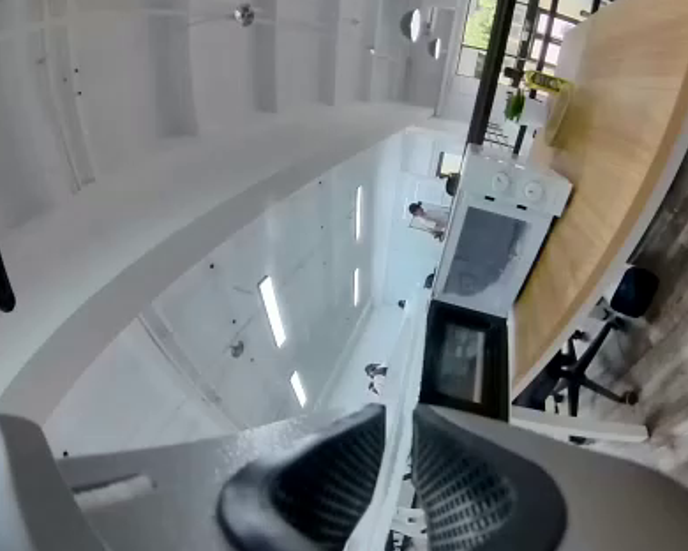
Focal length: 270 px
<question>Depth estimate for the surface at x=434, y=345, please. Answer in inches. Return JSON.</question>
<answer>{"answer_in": 25.2}</answer>
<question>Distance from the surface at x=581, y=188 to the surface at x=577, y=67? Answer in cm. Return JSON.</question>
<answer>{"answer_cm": 42.3}</answer>
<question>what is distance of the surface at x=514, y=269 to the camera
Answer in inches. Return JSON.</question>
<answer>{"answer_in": 23.5}</answer>
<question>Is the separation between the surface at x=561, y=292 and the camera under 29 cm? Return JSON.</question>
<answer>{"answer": false}</answer>
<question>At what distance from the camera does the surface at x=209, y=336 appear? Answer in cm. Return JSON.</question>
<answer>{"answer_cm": 337.8}</answer>
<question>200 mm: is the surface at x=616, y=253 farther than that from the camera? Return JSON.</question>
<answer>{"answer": true}</answer>
